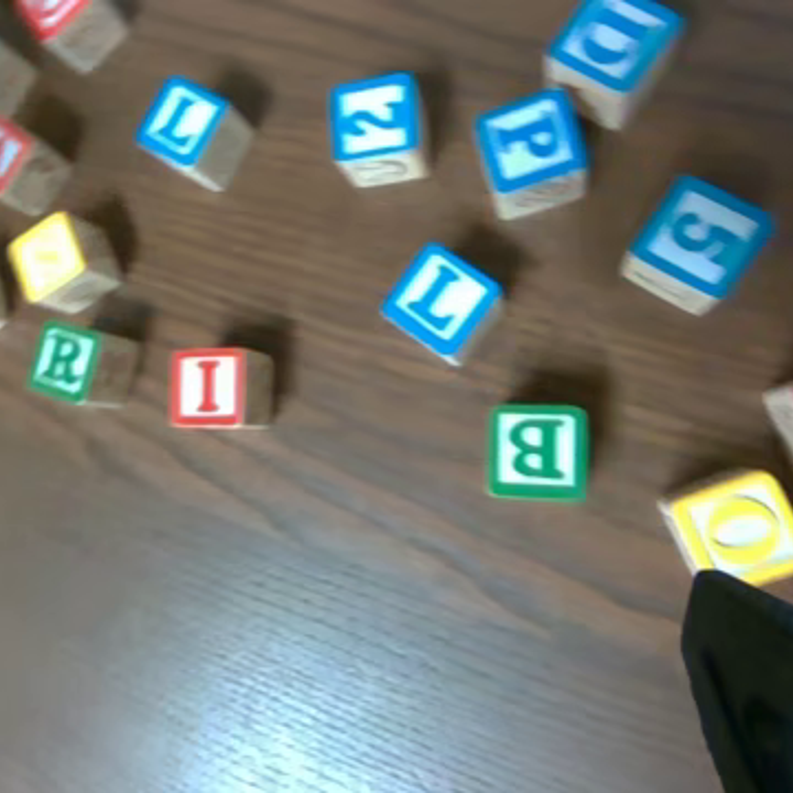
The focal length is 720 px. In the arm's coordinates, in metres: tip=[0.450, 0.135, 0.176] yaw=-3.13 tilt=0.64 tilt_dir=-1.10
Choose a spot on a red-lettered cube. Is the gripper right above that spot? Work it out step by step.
Red-lettered cube: at (223, 377)
Where the gripper would land: (454, 550)
Gap right in the image ≈ -0.080 m
Gap up in the image ≈ 0.064 m
Image right, in the arm's axes = (cos(yaw), sin(yaw)) = (cos(-3.13), sin(-3.13)) = (-1.000, -0.012)
Image up, in the arm's axes = (-sin(yaw), cos(yaw)) = (0.012, -1.000)
Move = gap right * image right + gap up * image up = -0.080 * (-1.000, -0.012) + 0.064 * (0.012, -1.000) = (0.081, -0.063) m
Target = tip + move = (0.450, 0.135) + (0.081, -0.063) = (0.531, 0.072) m
Distance to move = sqrt(0.081^2 + (-0.063)^2) = 0.103 m
Lined up (within 0.02 m)? 0.103 >= 0.02, so no
